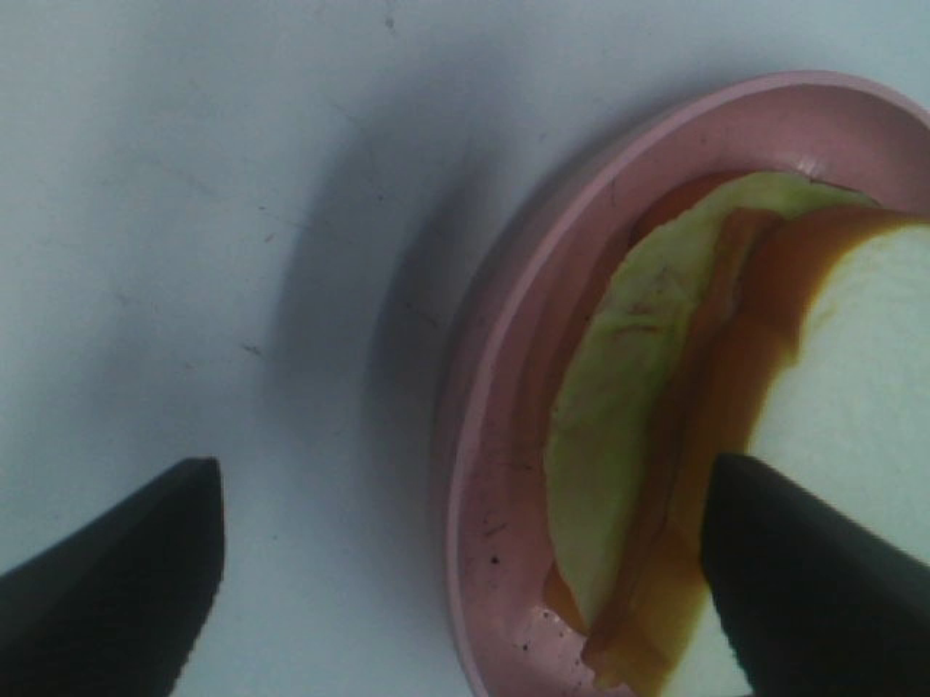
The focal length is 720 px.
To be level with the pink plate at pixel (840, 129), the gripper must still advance 95 mm.
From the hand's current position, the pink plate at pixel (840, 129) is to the right.
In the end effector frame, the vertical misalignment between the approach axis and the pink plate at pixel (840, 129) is 50 mm up.
